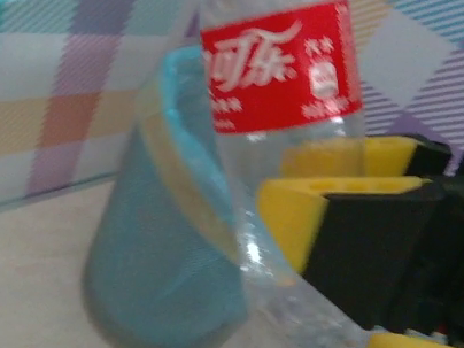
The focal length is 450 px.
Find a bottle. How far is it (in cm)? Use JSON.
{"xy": [276, 20], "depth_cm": 17.1}
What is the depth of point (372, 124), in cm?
58.6
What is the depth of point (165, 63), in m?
0.420
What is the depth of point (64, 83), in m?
0.581
